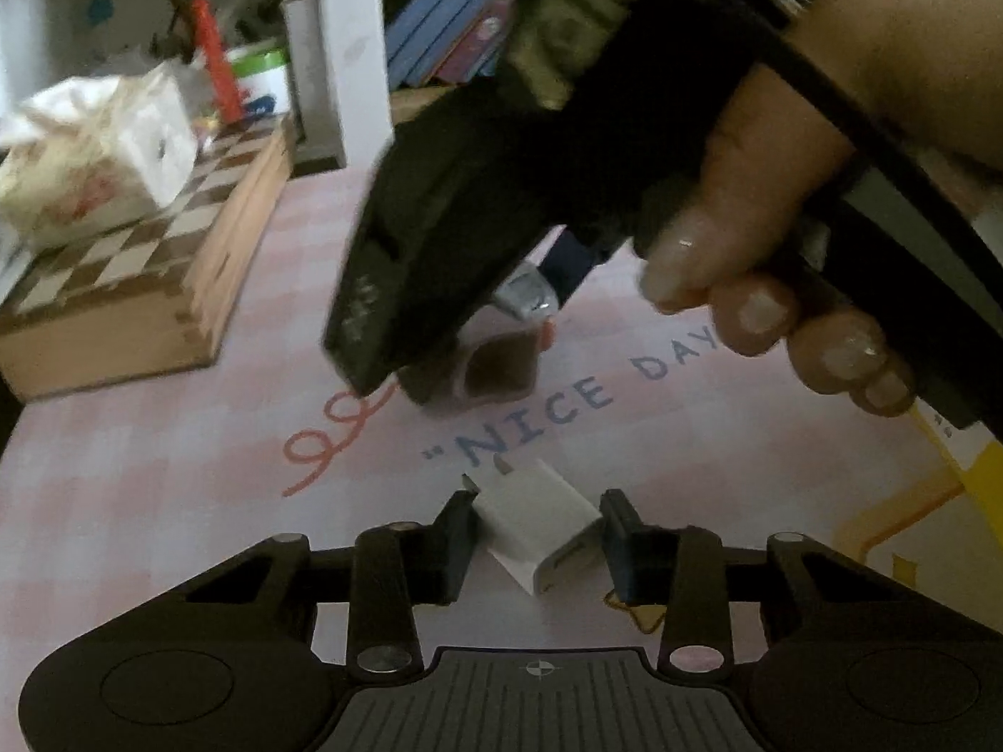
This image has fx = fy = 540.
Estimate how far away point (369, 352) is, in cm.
11.7
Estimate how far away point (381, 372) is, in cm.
12.7
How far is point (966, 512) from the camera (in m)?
0.168
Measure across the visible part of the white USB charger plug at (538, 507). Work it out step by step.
Real span ≈ 2.8 cm
Edge pixels: (491, 554), (566, 480)
Span in the image = √((566 - 491)² + (554 - 480)²) = 105 px
